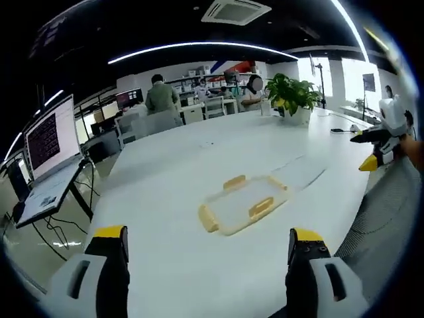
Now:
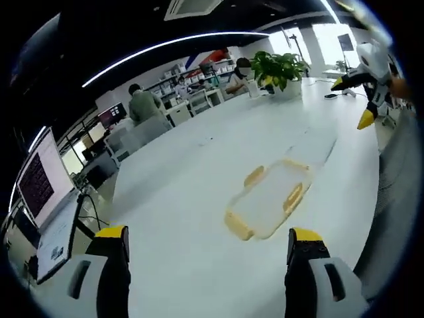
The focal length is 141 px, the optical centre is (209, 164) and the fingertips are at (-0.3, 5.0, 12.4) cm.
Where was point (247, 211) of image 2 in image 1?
[220, 209]
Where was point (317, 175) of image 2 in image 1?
[293, 196]
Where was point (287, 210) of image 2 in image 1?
[253, 217]
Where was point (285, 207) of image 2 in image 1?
[251, 213]
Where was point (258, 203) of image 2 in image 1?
[230, 205]
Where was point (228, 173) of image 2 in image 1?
[215, 175]
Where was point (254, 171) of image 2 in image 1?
[235, 177]
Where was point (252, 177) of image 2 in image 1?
[232, 183]
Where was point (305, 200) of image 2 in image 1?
[273, 213]
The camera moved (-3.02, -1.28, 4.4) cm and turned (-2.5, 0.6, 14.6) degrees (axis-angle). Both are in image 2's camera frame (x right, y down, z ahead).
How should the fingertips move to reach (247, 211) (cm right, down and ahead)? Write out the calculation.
In image 1: (220, 209)
Lens distortion: too large to triangulate
Depth by eye ~ 24.7 cm
Right of the camera ~ 7.1 cm
Down from the camera ~ 8.8 cm
From the fingertips = (right, down, depth) - fingertips = (7.1, 8.8, 24.7) - (-0.3, 5.0, 12.4) = (7.4, 3.8, 12.3) cm
Between the fingers? no
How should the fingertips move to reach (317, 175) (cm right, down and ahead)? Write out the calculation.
In image 1: (293, 196)
Lens distortion: too large to triangulate
Depth by eye ~ 23.2 cm
Right of the camera ~ 22.6 cm
Down from the camera ~ 2.5 cm
From the fingertips = (right, down, depth) - fingertips = (22.6, 2.5, 23.2) - (-0.3, 5.0, 12.4) = (22.9, -2.5, 10.8) cm
Between the fingers? no
